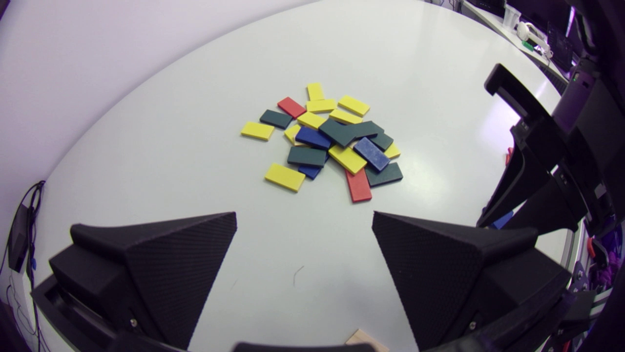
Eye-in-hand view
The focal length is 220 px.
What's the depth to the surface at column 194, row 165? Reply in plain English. It's roughly 27.2 cm from the lens.
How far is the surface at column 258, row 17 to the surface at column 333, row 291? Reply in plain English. It's about 69.2 cm.
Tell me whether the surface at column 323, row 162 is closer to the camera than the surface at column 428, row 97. yes
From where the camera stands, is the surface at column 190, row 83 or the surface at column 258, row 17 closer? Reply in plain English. The surface at column 190, row 83, by the look of it.
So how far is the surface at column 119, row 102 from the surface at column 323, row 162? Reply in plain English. The distance is about 53.6 cm.
